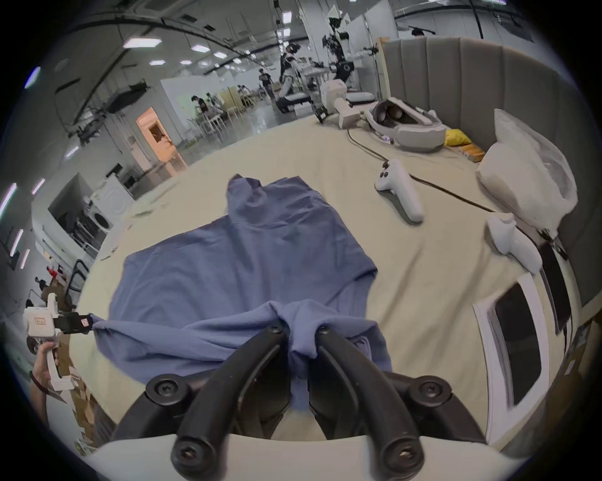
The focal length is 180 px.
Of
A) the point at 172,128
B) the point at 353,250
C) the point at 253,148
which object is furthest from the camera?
the point at 172,128

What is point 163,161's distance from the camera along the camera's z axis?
15.824ft

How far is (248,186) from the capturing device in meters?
0.34

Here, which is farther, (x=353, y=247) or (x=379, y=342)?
(x=353, y=247)

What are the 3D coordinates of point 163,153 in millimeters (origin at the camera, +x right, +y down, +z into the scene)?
(-5365, -3409, 5005)

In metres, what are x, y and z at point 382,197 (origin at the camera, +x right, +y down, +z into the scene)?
(0.144, -0.076, 0.286)

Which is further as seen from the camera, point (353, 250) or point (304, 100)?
point (304, 100)

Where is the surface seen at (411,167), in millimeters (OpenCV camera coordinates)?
(239, -159, 318)

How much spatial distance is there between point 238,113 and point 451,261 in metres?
7.41

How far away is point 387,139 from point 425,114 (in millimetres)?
201

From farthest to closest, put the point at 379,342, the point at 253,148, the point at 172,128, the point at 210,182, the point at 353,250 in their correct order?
the point at 172,128
the point at 253,148
the point at 210,182
the point at 353,250
the point at 379,342

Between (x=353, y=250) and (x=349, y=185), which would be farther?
(x=349, y=185)

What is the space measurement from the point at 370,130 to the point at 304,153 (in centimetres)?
24.6

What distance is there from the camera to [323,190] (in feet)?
1.11

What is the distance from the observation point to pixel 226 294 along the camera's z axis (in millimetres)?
243

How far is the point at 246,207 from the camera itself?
1.022ft

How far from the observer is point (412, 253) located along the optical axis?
0.687 feet

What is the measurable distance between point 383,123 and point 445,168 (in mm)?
284

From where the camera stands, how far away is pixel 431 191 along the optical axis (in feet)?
0.87

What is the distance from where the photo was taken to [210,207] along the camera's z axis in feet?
1.38

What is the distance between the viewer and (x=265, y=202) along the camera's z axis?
32.3 centimetres

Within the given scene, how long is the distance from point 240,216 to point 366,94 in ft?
8.30

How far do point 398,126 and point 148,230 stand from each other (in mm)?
833
